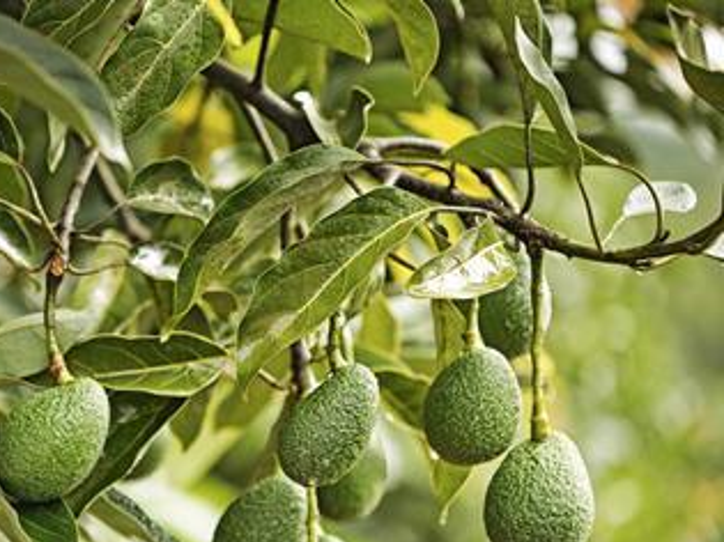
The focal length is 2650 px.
> What's the grasp width for the avocado stem at x=538, y=345?
Approx. 0.01 m
> So how long's the avocado stem at x=538, y=345?
Approx. 0.12 m
> Estimate the real-world distance between the avocado stem at x=538, y=345 and the green avocado at x=538, y=504.
Approx. 0.11 m
